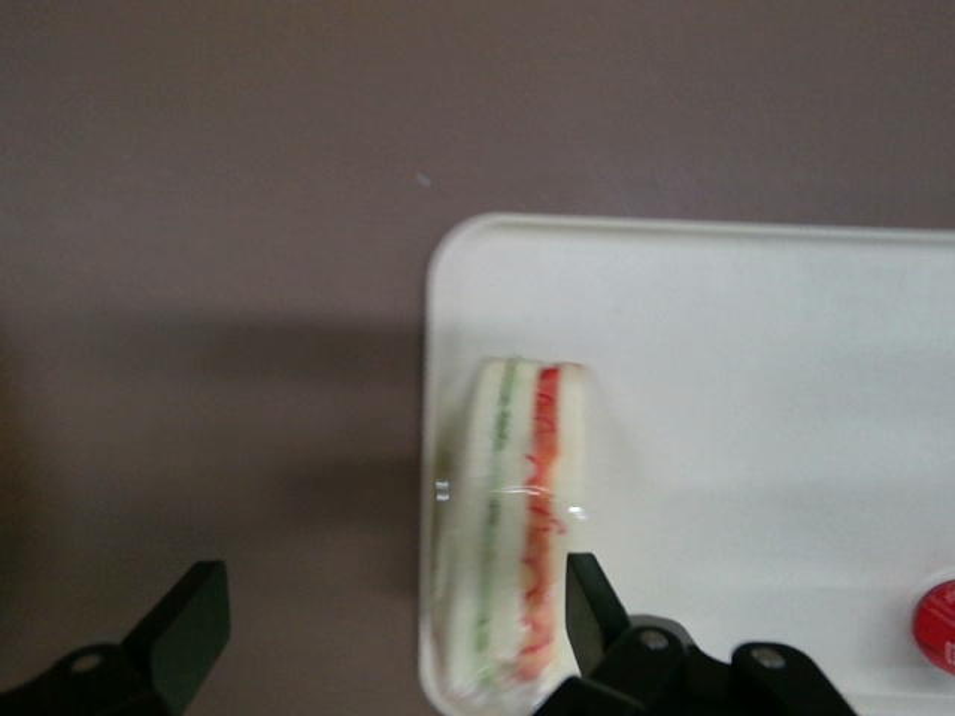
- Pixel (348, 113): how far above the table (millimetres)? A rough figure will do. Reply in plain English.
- It's 0 millimeters up.
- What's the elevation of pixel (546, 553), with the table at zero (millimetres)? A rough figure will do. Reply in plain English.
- It's 70 millimeters up.
